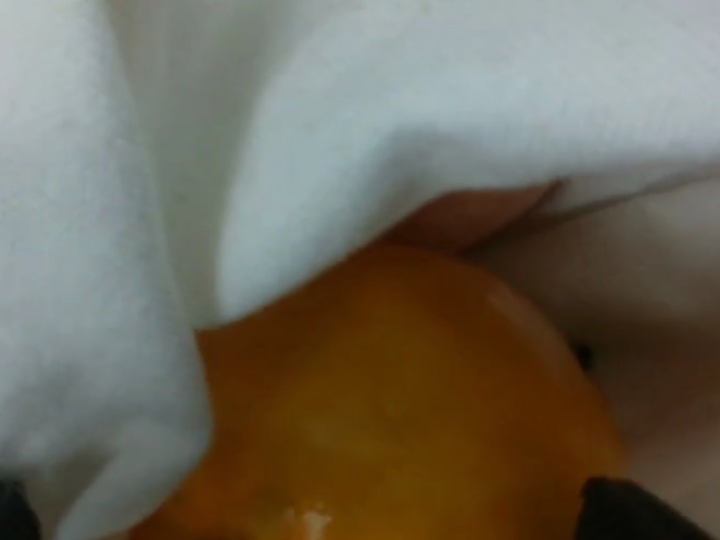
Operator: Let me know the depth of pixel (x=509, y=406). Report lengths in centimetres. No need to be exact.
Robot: approx. 12 cm
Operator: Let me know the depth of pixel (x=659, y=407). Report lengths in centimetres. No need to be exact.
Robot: approx. 16 cm
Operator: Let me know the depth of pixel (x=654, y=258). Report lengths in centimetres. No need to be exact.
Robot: approx. 16 cm
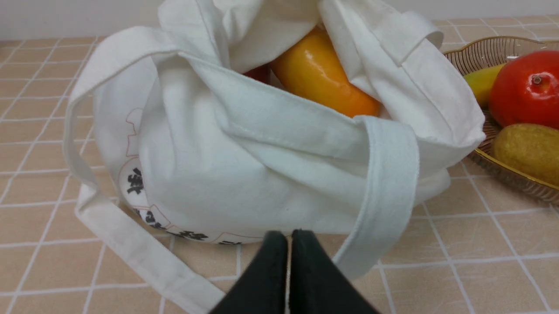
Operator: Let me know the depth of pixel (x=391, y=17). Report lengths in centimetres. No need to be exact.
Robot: approx. 24 cm
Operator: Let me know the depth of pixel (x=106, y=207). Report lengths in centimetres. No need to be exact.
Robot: approx. 29 cm
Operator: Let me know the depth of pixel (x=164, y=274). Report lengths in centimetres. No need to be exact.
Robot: approx. 26 cm
